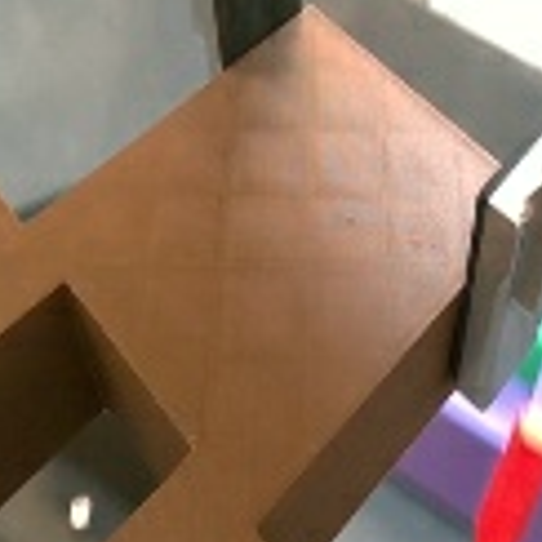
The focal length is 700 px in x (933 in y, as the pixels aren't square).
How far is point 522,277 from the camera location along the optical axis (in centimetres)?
11.5

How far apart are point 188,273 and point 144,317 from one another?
1.0 cm

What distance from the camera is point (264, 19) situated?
0.510 ft

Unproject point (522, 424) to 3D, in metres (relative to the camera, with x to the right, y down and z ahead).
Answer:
(0.117, 0.053, 0.312)

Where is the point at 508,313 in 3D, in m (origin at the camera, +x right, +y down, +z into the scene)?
(0.042, 0.006, 0.119)

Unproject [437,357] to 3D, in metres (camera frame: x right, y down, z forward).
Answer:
(0.031, 0.012, 0.128)

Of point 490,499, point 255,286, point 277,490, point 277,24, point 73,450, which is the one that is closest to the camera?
point 277,490

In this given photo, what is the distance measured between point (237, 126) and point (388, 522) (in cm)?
29.5

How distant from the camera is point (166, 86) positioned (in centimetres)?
68.5

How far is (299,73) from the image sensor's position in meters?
0.152

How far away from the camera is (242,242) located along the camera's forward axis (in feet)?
0.427

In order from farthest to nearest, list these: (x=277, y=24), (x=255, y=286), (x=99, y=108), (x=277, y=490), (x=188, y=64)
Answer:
(x=188, y=64) > (x=99, y=108) > (x=277, y=24) > (x=255, y=286) > (x=277, y=490)

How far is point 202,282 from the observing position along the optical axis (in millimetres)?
126

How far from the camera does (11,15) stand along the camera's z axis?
1.865 feet

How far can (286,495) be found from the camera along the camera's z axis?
0.105 meters

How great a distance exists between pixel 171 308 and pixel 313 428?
0.100 ft

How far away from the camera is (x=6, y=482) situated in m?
0.136

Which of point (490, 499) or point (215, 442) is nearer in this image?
point (215, 442)

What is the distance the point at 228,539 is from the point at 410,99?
0.083m

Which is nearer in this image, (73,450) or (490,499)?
(490,499)

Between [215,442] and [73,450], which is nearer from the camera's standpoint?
[215,442]

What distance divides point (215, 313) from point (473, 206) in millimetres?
52
